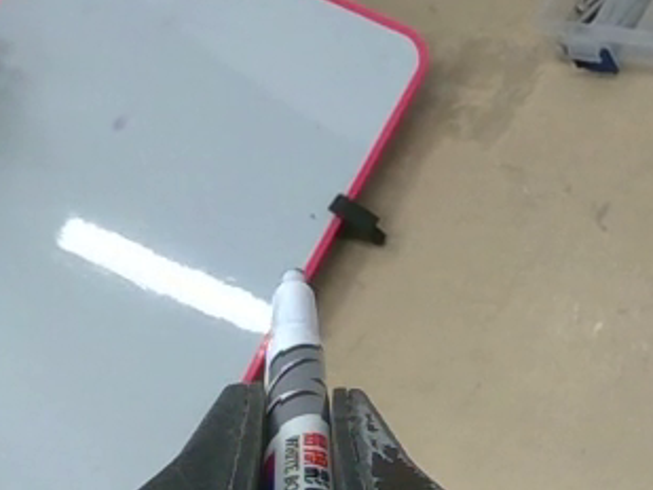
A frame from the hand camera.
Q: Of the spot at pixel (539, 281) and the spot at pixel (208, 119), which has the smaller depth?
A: The spot at pixel (539, 281)
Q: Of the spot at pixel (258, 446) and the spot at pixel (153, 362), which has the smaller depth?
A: The spot at pixel (258, 446)
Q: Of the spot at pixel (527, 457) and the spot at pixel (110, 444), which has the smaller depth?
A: The spot at pixel (527, 457)
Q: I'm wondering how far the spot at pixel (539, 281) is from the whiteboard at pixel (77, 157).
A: 308 millimeters
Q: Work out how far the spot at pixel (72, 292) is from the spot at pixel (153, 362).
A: 70 millimeters
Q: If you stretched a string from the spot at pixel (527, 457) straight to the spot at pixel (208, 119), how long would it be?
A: 297 millimeters
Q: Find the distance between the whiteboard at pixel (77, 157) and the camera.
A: 604 millimeters
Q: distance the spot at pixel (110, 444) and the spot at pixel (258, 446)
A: 466 millimeters
